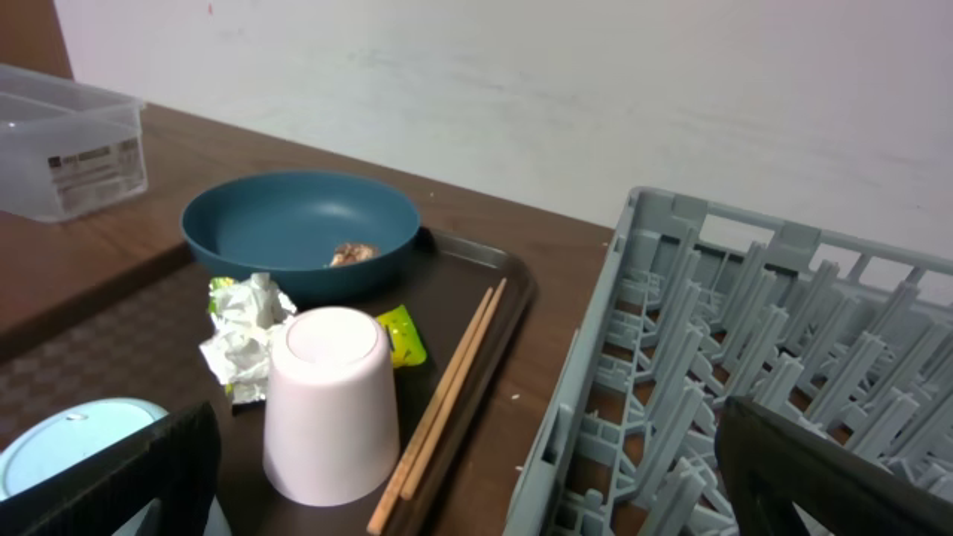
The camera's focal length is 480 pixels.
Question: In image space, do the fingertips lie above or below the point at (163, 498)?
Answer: Above.

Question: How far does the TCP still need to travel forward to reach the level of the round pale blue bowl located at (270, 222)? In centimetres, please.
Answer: Approximately 37.5 cm.

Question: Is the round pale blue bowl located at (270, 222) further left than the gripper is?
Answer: Yes.

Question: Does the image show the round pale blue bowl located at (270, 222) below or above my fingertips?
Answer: Above.

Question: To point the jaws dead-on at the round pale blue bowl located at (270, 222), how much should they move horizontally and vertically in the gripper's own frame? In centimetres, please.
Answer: Left: 20.1 cm and down: 8.6 cm.

